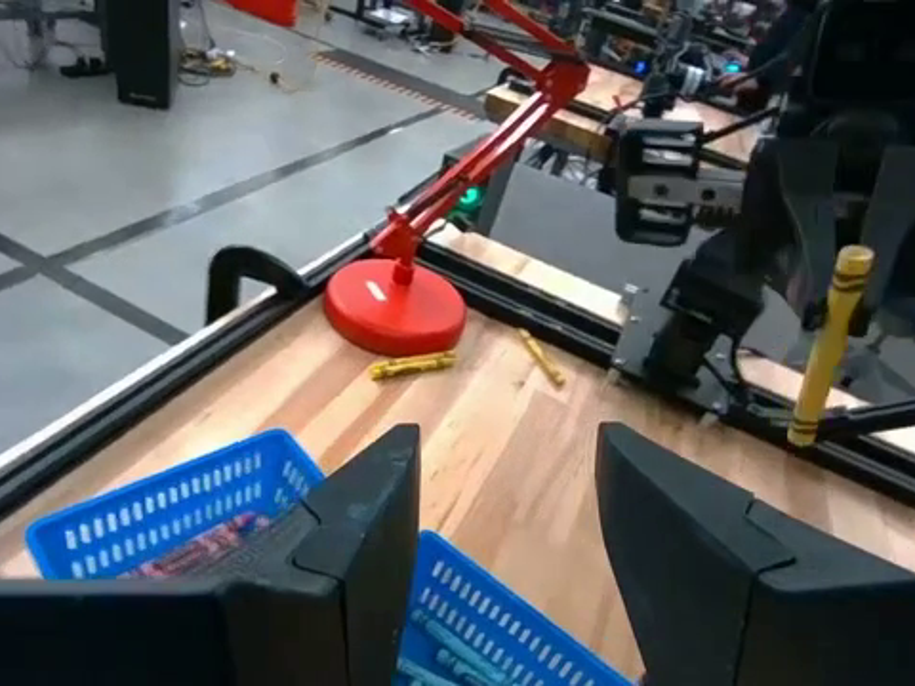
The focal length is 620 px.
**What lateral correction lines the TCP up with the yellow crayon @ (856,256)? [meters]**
right by 0.108 m

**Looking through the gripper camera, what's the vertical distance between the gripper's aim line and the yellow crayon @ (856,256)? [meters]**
up by 0.019 m

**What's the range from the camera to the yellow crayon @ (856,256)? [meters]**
0.181 m

